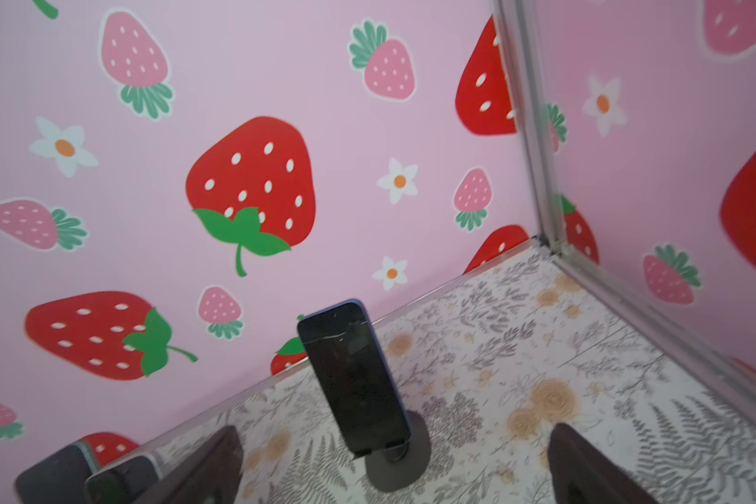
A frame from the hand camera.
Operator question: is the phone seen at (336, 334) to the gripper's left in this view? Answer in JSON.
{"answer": true}
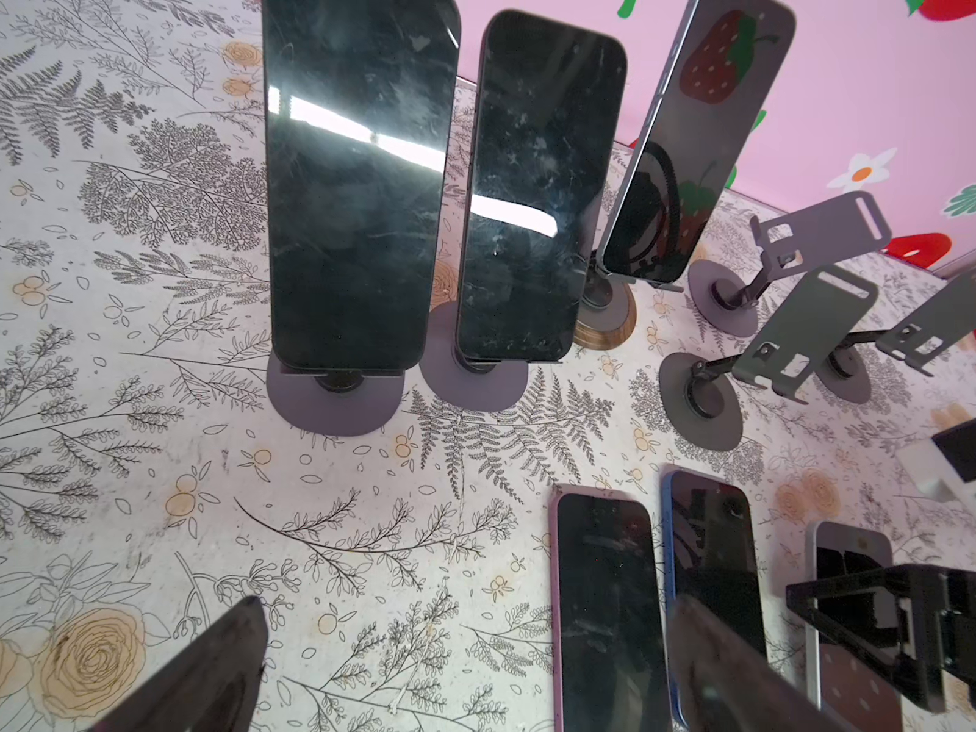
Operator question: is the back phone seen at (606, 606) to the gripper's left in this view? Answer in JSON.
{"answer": false}
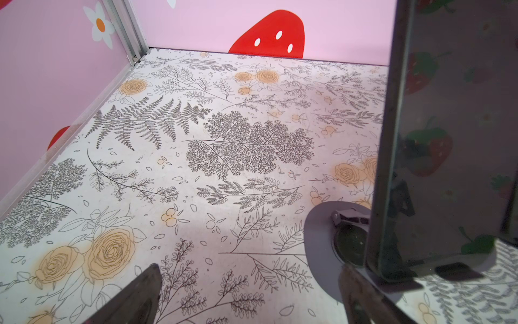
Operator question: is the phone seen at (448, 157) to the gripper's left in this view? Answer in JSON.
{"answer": false}
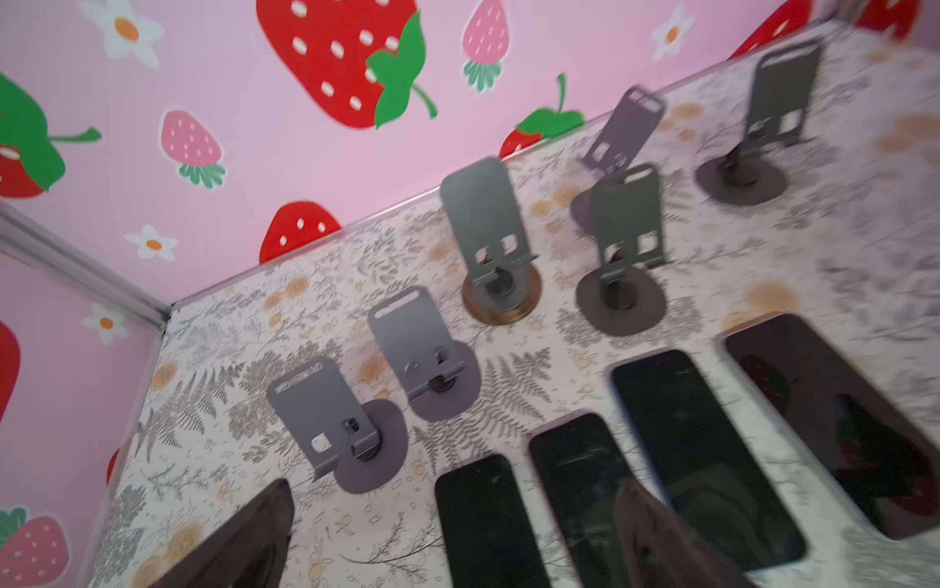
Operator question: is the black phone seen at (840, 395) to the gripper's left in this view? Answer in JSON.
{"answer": false}
